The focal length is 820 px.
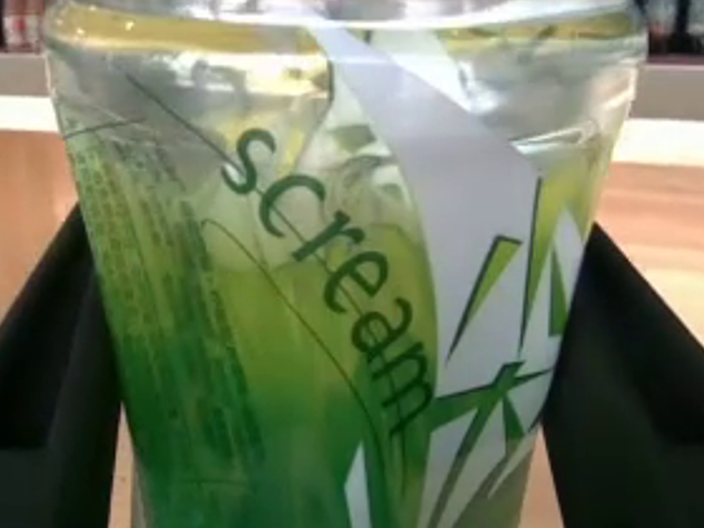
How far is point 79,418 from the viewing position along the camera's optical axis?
0.081m

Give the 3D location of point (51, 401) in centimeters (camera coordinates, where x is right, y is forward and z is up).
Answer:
(-3.2, 8.3, -1.4)

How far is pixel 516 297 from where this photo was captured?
86 mm

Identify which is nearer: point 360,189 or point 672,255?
point 360,189

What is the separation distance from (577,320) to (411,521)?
0.100ft

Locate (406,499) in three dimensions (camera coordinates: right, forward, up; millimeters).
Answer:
(5, 90, -25)

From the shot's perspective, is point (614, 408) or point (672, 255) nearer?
point (614, 408)

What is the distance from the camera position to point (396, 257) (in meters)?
0.078

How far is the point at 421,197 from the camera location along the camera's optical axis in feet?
0.250

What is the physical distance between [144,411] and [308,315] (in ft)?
0.087

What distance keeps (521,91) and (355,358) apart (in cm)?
3.0

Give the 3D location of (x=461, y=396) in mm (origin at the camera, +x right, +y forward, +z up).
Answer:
(11, 87, -14)

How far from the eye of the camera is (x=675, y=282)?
44.4 cm

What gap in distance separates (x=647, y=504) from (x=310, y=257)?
0.125ft

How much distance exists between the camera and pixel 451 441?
0.293ft

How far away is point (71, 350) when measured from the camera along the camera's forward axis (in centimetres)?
8.9

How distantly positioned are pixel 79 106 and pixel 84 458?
0.036 metres

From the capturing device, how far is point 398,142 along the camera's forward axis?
0.241 feet

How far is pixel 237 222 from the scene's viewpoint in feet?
0.253
